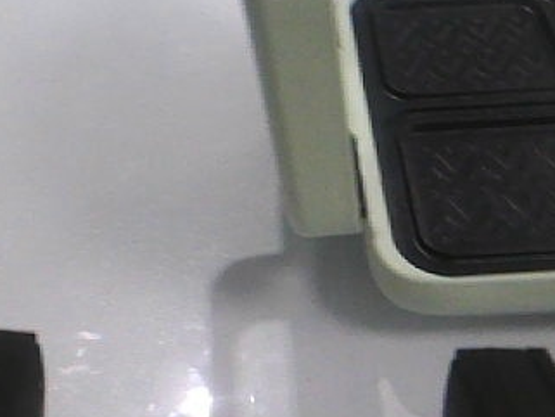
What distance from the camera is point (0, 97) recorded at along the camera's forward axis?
596mm

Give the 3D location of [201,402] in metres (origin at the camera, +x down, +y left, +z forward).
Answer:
(0.096, 0.038, 0.421)

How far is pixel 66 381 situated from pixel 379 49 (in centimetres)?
27.1

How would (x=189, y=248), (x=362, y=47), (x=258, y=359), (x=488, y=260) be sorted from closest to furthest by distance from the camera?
(x=488, y=260) → (x=258, y=359) → (x=189, y=248) → (x=362, y=47)

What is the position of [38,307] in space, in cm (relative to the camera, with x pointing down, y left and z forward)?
(5.4, 13.1, 46.4)

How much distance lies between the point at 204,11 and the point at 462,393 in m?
0.596

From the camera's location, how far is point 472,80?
50.4 cm

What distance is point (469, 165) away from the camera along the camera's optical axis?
456 millimetres

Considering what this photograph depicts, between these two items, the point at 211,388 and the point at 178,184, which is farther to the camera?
the point at 178,184

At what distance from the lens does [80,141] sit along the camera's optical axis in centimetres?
56.2

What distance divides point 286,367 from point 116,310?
10.0cm

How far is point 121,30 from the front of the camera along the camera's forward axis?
0.651 meters

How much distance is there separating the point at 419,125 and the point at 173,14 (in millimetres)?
270

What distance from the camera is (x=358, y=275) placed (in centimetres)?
47.5

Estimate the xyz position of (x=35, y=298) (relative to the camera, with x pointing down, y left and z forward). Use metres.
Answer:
(0.050, 0.134, 0.469)

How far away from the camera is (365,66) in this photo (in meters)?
0.516

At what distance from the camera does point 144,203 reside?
519 mm

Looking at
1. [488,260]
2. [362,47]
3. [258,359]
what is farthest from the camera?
[362,47]

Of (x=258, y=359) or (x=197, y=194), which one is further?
(x=197, y=194)

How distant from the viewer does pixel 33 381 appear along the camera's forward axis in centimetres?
10.5

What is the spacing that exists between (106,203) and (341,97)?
0.817 feet

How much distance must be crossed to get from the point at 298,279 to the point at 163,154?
13.7cm
